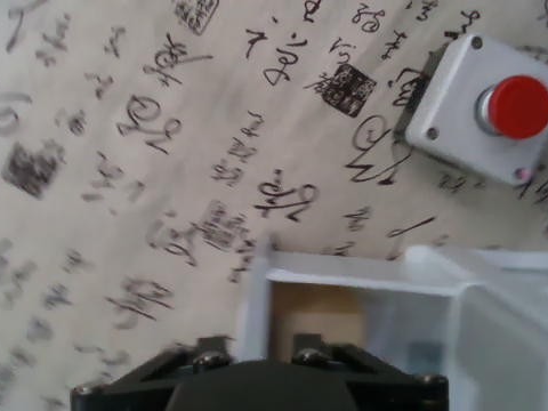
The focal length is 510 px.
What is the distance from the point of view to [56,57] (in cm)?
33.3

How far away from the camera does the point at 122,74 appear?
0.34 metres

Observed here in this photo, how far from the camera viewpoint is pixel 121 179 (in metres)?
0.34

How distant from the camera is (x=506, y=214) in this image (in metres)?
0.36

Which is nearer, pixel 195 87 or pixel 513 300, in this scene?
pixel 513 300

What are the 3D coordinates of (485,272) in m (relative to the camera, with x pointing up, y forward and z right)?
(-0.038, 0.299, 0.122)

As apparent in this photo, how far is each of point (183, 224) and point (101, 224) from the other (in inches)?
2.17

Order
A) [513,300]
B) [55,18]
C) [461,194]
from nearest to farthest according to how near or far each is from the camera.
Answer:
[513,300] → [55,18] → [461,194]

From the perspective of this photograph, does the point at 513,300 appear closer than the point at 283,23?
Yes

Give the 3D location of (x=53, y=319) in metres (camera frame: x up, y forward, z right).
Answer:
(-0.078, 0.357, -0.152)

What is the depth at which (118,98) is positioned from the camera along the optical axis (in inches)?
13.30

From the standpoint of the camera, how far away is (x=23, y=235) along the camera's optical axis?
34.8 centimetres

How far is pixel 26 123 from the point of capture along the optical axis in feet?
1.11

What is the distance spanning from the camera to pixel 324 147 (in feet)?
1.14

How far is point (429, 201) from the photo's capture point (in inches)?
13.99

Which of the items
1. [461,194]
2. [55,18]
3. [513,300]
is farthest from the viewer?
[461,194]

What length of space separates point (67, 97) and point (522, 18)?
303 millimetres

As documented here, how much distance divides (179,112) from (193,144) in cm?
2.3

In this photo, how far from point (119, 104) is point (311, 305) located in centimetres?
17.9

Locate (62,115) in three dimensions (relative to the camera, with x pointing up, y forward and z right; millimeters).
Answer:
(59, 338, -139)

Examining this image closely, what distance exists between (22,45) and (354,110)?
22.0 centimetres

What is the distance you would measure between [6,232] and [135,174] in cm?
9.5

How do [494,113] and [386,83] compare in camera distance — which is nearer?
[494,113]
